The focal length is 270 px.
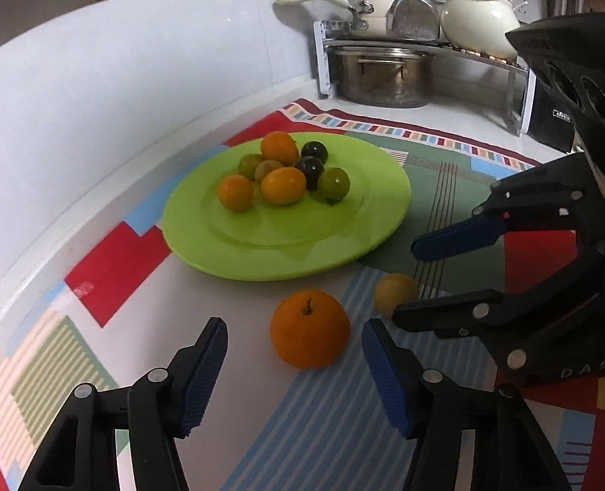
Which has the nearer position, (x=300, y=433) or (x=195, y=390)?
(x=195, y=390)

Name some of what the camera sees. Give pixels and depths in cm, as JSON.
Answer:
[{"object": "green plate", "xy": [342, 236], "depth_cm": 18.5}, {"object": "rack", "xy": [427, 47], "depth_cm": 32.5}, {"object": "small yellow fruit", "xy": [396, 294], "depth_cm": 13.8}, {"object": "large orange", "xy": [310, 335], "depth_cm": 11.7}, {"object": "colourful mat", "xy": [298, 418], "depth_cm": 11.5}]

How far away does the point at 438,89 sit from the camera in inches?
20.54

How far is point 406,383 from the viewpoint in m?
0.070

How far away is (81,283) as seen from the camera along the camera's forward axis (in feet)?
0.596

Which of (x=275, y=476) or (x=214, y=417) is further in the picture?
(x=214, y=417)

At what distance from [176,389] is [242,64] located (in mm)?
397

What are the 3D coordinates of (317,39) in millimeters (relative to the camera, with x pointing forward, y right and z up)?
(396, 30, 377)

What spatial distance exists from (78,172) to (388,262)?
0.921 feet

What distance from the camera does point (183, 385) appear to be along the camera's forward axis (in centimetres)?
6.8

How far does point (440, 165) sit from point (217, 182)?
242 mm

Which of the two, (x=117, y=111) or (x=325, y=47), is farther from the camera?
(x=325, y=47)

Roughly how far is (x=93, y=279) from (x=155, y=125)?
0.571 ft

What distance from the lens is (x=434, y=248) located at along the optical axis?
14.9 cm

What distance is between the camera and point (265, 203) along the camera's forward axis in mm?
235

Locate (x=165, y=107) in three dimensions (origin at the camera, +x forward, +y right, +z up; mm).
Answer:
(250, -151, 156)

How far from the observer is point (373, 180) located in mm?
235

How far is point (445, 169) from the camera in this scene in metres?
0.263
